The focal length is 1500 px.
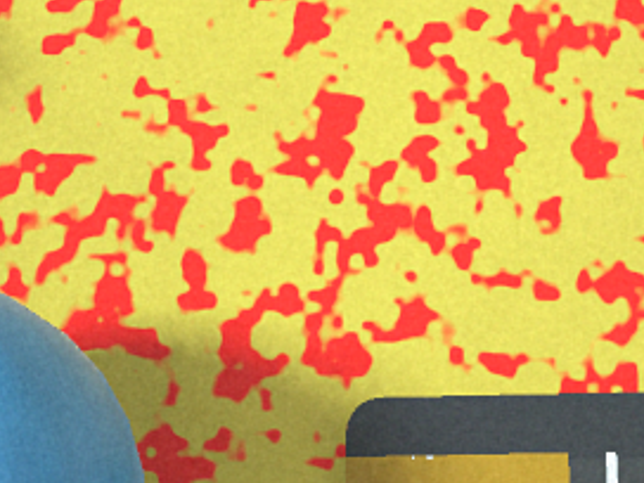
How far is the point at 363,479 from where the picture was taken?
0.14 metres

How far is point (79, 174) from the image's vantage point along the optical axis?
0.478ft

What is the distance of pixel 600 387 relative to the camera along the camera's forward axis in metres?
0.14

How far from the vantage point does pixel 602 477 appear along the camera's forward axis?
0.13 meters

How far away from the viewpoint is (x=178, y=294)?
0.467ft

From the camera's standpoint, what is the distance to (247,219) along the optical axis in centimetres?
14.3

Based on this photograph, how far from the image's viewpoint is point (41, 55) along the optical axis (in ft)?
0.49
